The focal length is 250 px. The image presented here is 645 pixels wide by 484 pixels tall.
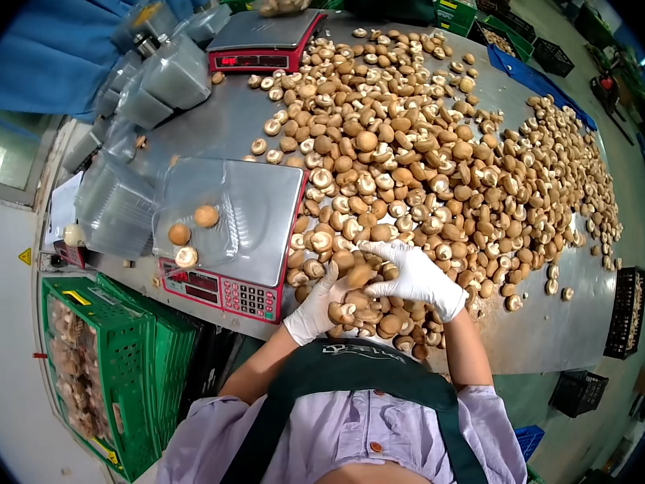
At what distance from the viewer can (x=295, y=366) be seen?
11.33 inches

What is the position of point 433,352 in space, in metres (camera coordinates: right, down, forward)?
(0.247, 0.243, 0.470)

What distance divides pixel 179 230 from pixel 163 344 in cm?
37.1

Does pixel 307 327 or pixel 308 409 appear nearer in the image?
pixel 308 409

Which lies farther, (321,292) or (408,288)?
(321,292)

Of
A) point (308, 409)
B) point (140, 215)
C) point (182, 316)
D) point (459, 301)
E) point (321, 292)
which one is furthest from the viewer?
point (182, 316)

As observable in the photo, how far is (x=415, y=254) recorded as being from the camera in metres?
0.323

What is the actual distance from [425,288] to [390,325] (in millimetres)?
168

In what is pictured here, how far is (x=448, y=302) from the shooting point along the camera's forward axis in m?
0.298

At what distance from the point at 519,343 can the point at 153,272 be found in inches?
37.42

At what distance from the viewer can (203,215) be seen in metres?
0.401

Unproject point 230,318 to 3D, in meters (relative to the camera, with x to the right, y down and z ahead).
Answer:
(-0.206, 0.172, 0.510)

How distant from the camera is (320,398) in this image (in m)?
0.222

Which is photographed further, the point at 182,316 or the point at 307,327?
the point at 182,316

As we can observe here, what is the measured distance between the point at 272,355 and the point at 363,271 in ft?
0.649

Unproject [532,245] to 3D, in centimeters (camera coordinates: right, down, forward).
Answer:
(55.7, 0.5, 48.1)

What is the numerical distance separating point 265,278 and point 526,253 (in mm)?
596

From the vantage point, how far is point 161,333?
537 mm

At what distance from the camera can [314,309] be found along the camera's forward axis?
0.376 meters

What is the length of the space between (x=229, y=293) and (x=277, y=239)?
157 millimetres

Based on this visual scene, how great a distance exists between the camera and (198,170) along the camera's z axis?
452mm

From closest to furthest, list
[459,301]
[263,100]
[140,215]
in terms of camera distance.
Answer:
[459,301] < [140,215] < [263,100]

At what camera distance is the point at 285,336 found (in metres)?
0.374
